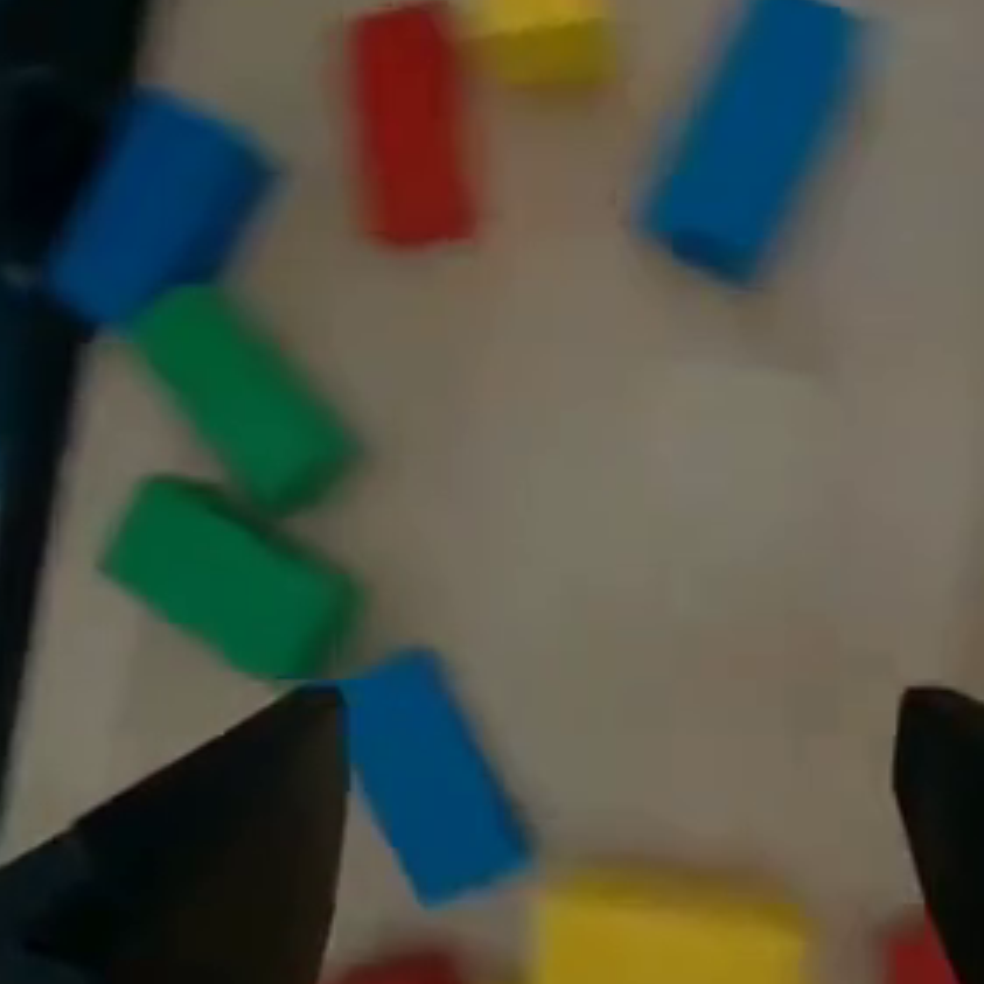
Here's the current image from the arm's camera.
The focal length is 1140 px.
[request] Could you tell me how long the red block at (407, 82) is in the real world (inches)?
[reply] 2.4
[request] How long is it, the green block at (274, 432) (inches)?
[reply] 2.6
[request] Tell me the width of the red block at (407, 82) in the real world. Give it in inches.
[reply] 1.1
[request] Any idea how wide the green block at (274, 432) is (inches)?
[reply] 1.1
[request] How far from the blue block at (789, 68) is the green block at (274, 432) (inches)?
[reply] 5.8
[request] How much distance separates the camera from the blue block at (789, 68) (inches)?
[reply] 10.1
